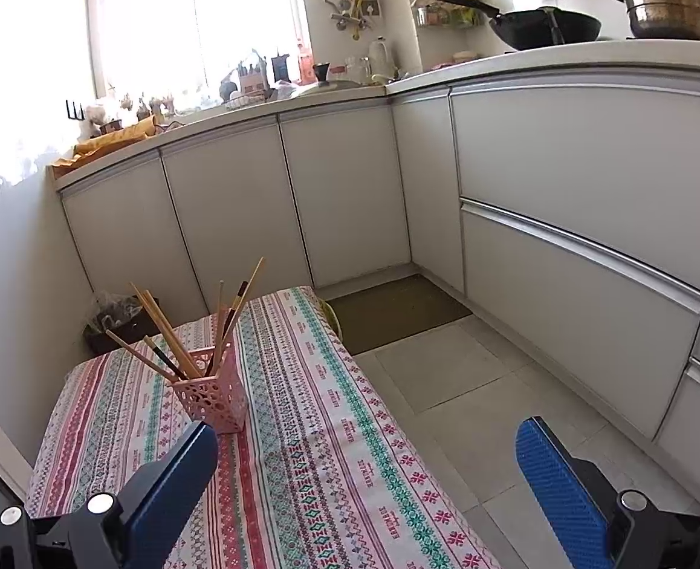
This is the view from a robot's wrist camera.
How far does the wok at pixel (x=544, y=28) lie from the point of view of this shot, in centimeters? Digits only.

66.3

Work out how far point (x=359, y=80) is from the camera's viewpoint. Report lengths in centimeters. Digits only.

151.7

Along the optical axis, what's the offset from point (x=347, y=490) to point (x=225, y=369), in centimeters? Digits only.

10.4

Who's closer to the camera, point (x=538, y=436) or point (x=398, y=450)?

point (x=538, y=436)

Compute the depth of point (x=393, y=513) in camera coordinates. Report lengths in centimeters. Digits only.

31.0

Tell me if point (x=620, y=311) is nearer to the camera than 93cm. Answer yes or no.

yes

